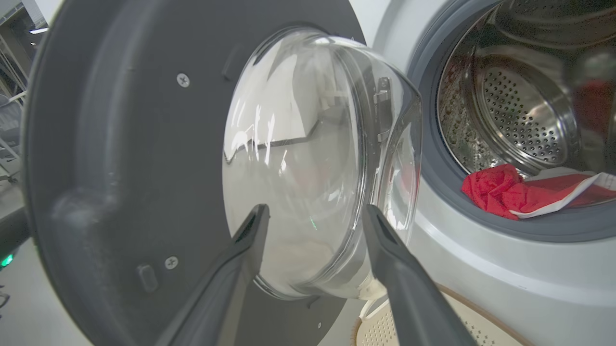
Input: how much further is pixel (475, 242) than pixel (217, 232) from the cam
Output: 24.2 centimetres
Input: How long would a straight line from pixel (177, 36) to pixel (217, 232) be?
Output: 12.0 centimetres
Input: in the picture how much farther away pixel (493, 55) is than pixel (177, 36)
Output: 43.0 centimetres
